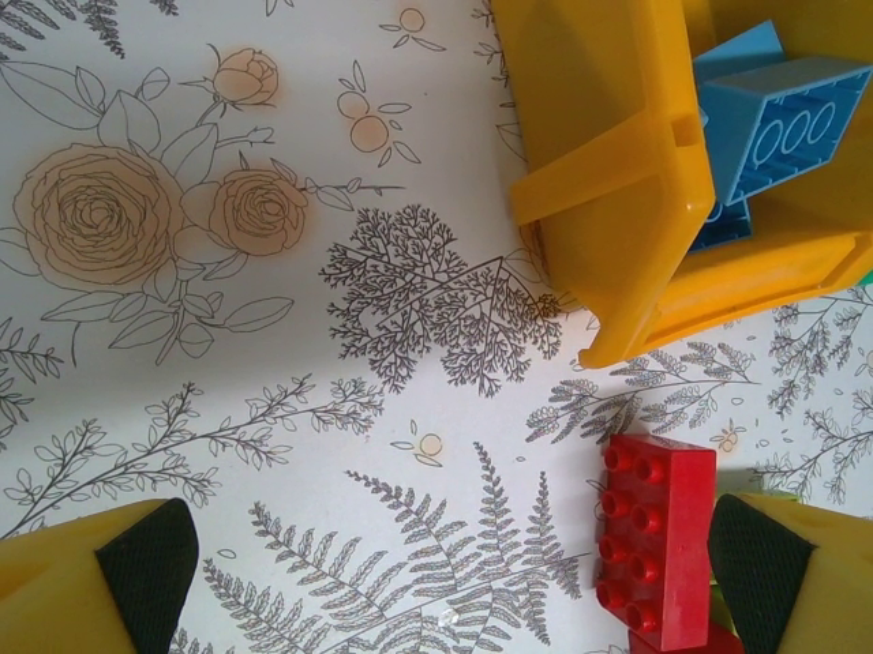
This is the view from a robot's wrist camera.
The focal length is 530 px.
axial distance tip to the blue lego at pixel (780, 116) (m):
0.098
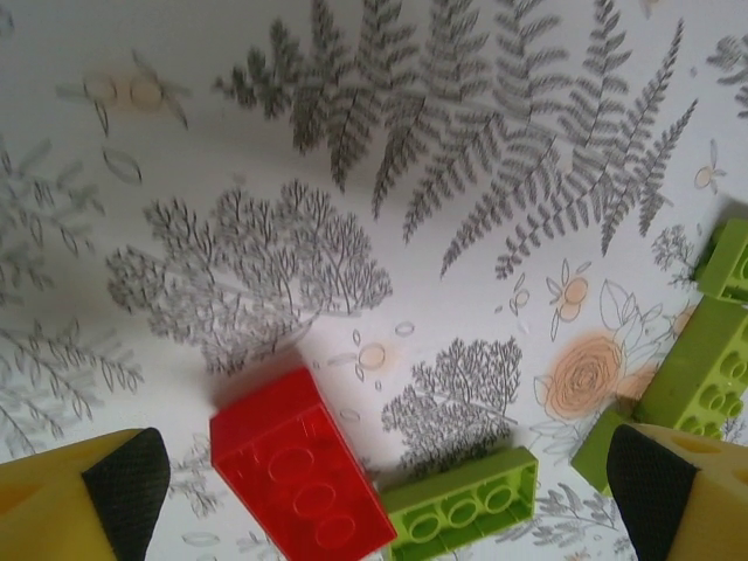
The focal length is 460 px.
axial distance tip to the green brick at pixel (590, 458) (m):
0.077
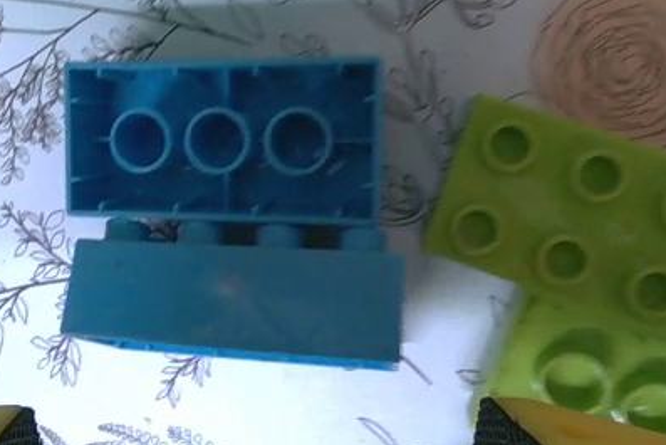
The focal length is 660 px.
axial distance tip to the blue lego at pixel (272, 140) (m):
0.052
